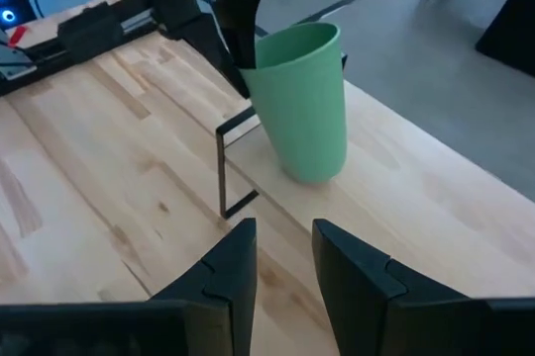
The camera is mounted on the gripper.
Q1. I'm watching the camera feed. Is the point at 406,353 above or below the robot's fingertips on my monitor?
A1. below

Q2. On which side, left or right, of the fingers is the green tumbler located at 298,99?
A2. right

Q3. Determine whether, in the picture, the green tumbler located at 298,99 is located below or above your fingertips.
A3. above

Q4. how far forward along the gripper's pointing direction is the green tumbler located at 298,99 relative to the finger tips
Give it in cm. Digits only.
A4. 15.0

